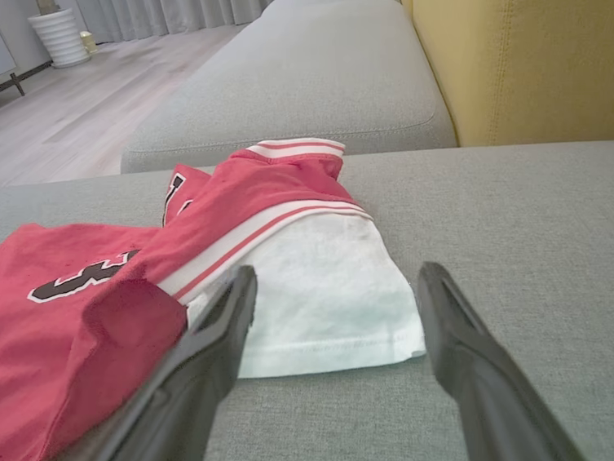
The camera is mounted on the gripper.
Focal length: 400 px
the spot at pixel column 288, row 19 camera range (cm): 124.3
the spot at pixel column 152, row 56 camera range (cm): 305.1
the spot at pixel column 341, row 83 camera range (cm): 69.6
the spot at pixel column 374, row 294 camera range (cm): 23.5
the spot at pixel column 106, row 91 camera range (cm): 239.7
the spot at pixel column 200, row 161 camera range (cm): 64.7
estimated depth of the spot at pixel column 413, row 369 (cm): 21.7
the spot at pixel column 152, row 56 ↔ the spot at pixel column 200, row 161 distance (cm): 284.4
